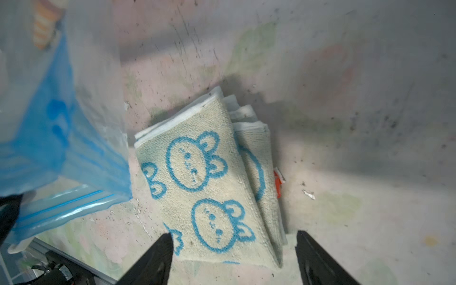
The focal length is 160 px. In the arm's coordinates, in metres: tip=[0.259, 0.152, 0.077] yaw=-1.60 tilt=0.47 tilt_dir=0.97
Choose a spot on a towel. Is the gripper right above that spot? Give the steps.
Towel: pixel (187, 152)
Going straight down, the gripper lands at: (250, 203)
Gap right in the image ≈ -0.064 m
Gap up in the image ≈ 0.033 m
Image right, in the arm's axes = (cos(yaw), sin(yaw)) = (cos(-1.60), sin(-1.60)) = (-0.029, -1.000)
Image up, in the arm's axes = (-sin(yaw), cos(yaw)) = (1.000, -0.029)
Move = gap right × image right + gap up × image up = -0.064 × (-0.029, -1.000) + 0.033 × (1.000, -0.029) = (0.035, 0.063) m
New position = tip + move = (0.259, 0.152) + (0.035, 0.063) = (0.294, 0.215) m
Length of the move = √(0.035² + 0.063²) = 0.072 m
Lined up (within 0.02 m)? 0.072 ≥ 0.02, so no
